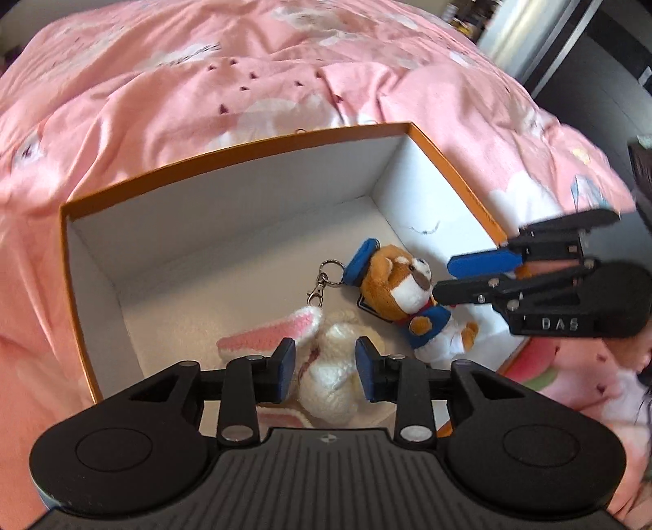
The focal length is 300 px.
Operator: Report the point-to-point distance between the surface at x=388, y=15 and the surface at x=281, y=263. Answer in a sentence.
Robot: The Euclidean distance from the surface at x=388, y=15 to the surface at x=281, y=263 measures 113 centimetres.
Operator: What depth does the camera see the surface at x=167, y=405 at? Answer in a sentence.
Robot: The surface at x=167, y=405 sits 7 centimetres from the camera.
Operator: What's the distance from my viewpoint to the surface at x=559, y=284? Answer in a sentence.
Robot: Looking through the camera, the surface at x=559, y=284 is about 13 centimetres away.
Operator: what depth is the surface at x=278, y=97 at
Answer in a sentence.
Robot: The distance from the camera to the surface at x=278, y=97 is 33 centimetres.
